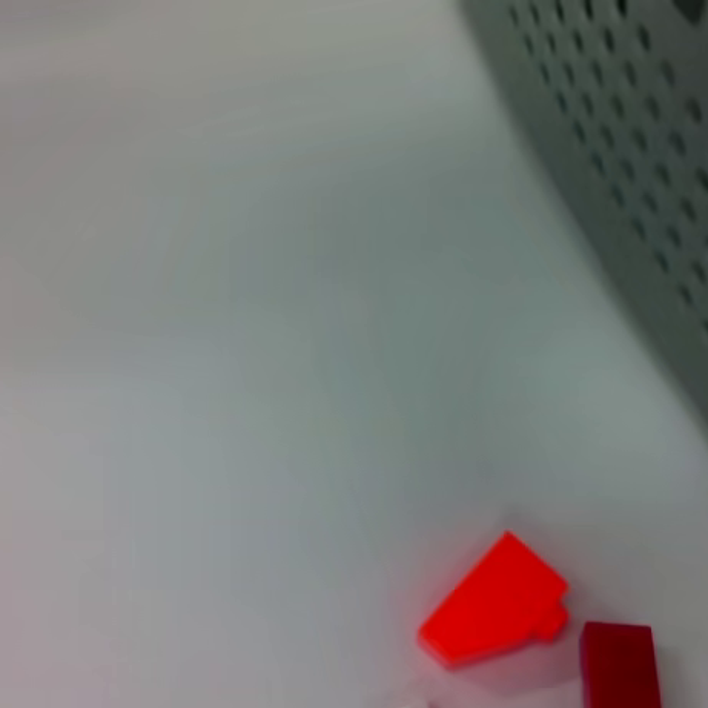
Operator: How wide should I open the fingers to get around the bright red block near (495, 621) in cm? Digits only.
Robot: 2.1
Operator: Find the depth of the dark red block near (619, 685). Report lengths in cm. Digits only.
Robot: 21.1
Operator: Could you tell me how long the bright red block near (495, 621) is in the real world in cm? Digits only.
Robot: 3.3
